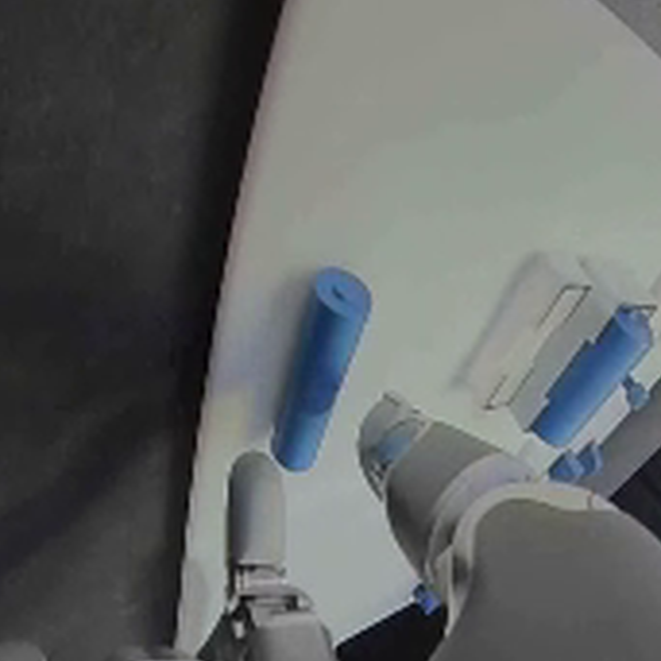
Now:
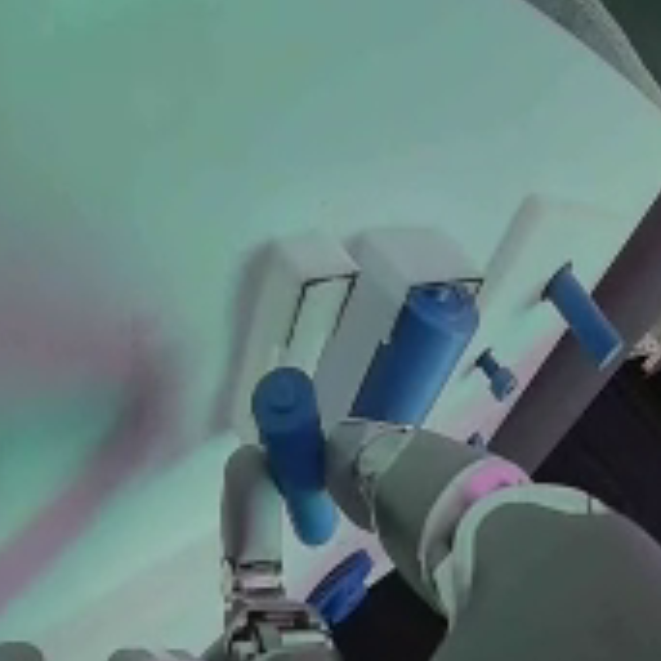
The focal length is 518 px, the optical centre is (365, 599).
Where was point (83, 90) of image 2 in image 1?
[499, 117]
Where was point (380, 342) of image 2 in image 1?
[584, 346]
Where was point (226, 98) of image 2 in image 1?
[555, 149]
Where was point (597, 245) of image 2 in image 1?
out of view
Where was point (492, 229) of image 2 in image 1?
[651, 269]
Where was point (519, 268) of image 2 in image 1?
out of view
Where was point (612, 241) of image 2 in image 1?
out of view
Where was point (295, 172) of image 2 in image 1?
[568, 206]
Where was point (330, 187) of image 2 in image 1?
[581, 222]
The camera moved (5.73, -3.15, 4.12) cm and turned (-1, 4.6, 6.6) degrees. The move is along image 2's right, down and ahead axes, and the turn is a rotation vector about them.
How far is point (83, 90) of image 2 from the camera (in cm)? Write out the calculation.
Match in image 1: (499, 117)
Lens distortion: too large to triangulate
Depth by eye ≈ 5.9 cm
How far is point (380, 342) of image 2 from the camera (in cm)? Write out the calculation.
Match in image 1: (584, 346)
Lens distortion: too large to triangulate
Depth by eye ≈ 14.7 cm
